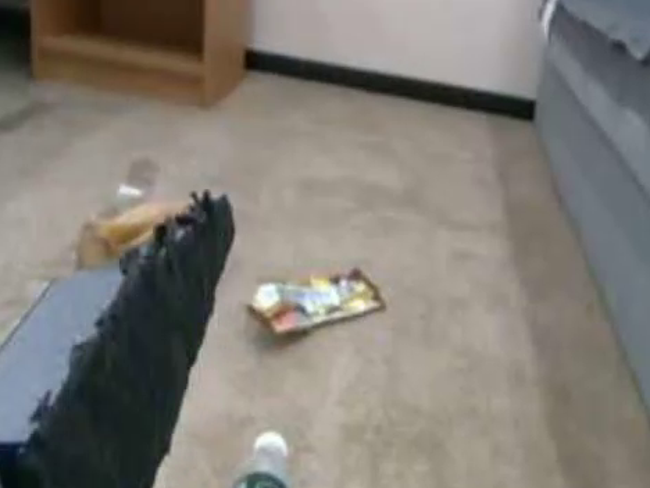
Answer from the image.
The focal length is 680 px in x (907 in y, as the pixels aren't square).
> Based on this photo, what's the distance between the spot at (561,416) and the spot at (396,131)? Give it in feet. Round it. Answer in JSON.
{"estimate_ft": 3}
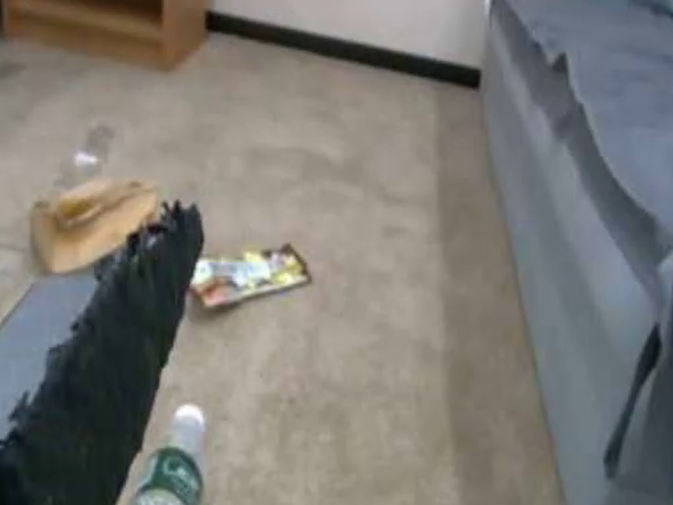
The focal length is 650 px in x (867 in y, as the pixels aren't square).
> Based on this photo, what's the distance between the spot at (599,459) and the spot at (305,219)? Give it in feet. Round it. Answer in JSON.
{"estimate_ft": 2}
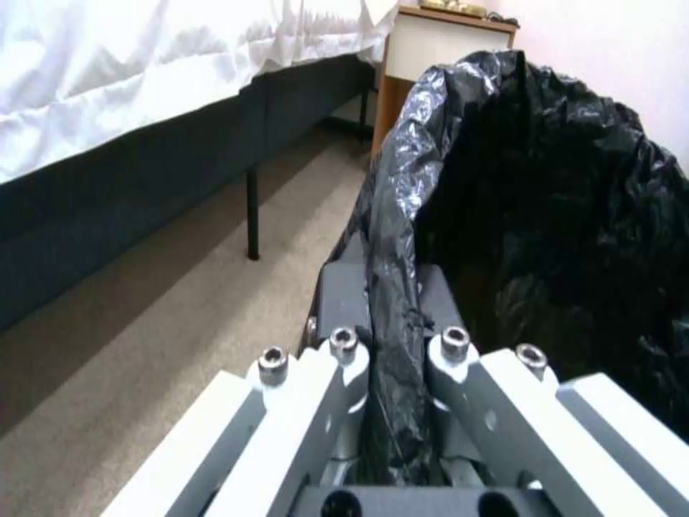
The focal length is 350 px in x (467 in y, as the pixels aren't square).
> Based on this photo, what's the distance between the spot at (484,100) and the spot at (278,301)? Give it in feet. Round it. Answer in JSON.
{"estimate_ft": 2}
